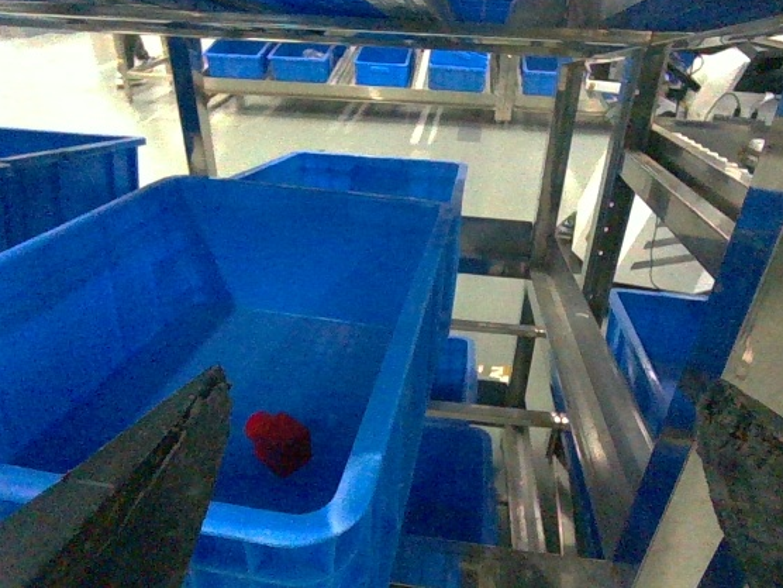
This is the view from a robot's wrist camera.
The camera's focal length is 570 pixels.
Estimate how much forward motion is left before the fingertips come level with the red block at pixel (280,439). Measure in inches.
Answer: approx. 9.4in
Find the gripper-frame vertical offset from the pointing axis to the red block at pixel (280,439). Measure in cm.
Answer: 27.5cm down
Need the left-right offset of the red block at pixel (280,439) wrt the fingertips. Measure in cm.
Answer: 11.8cm left
